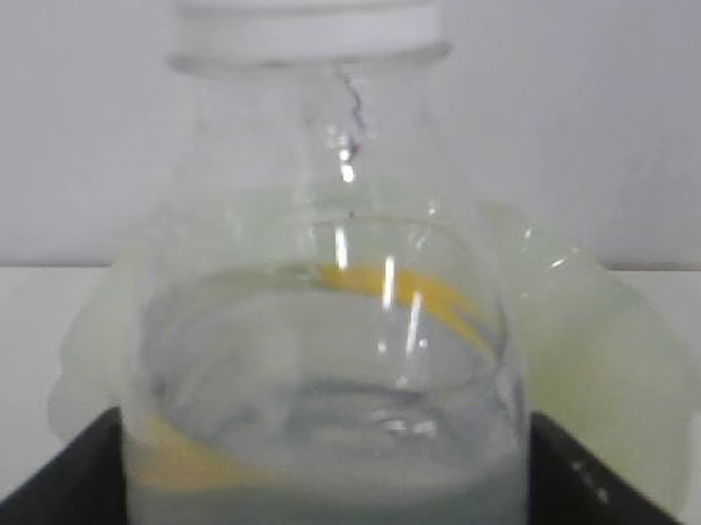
From the camera, how far is the spot at pixel x=504, y=519? Round it. Spell it out. twelve centimetres
Quick one: the spot at pixel x=104, y=445 or the spot at pixel x=646, y=282, which is farther out from the camera? the spot at pixel x=646, y=282
What distance separates the spot at pixel x=552, y=253 from the camera? Round it. Spell it out. thirty-four centimetres
How far is the spot at pixel x=646, y=282 from the spot at pixel x=504, y=519? Round it. Spell it out. thirty-three centimetres
Which of the spot at pixel x=52, y=489 and the spot at pixel x=35, y=113 is the camera farther from? the spot at pixel x=35, y=113
How much distance separates the camera from the spot at pixel x=215, y=104? Round it. Spell it out. thirty-five centimetres
How far does the spot at pixel x=552, y=253 sit from the spot at pixel x=35, y=113? Round it. Spell it out. twenty-three centimetres
Between the spot at pixel x=104, y=445 and the spot at pixel x=52, y=489, what's the distance? Round it. Spell it out. one centimetre
